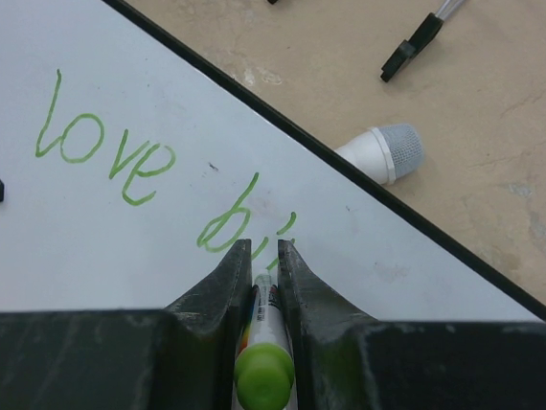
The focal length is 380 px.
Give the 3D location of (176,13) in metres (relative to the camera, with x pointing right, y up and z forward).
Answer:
(-0.104, 0.206, 0.402)

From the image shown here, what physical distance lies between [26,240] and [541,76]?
43.4 centimetres

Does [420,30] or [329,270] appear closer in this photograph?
[329,270]

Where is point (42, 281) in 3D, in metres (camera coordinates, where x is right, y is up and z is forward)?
(-0.133, -0.044, 0.215)

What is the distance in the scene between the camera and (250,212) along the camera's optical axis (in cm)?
18.4

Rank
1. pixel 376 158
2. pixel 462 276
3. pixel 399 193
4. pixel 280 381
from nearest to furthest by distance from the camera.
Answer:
pixel 280 381 → pixel 462 276 → pixel 376 158 → pixel 399 193

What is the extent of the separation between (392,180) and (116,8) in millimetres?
228

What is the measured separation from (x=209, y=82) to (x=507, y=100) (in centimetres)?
29.7

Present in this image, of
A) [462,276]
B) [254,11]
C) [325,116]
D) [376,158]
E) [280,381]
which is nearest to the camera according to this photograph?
[280,381]

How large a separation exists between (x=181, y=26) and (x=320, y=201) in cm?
31.5

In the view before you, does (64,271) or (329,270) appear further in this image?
(64,271)

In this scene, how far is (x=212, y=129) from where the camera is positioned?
0.591 ft

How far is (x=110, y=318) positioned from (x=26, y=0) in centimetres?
21.7

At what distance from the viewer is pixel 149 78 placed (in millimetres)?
181

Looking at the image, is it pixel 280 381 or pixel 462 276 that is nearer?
pixel 280 381

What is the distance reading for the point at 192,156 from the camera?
0.18 metres

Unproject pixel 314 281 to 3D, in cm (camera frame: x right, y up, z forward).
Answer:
(1.1, -2.1, 10.3)

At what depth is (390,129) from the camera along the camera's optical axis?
30.4 centimetres

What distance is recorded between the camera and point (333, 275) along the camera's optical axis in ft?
0.59

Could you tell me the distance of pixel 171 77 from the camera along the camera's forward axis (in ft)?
0.59

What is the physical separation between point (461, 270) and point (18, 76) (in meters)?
0.24

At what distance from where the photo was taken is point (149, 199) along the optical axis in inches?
7.65

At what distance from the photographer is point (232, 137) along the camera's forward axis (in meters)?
0.18
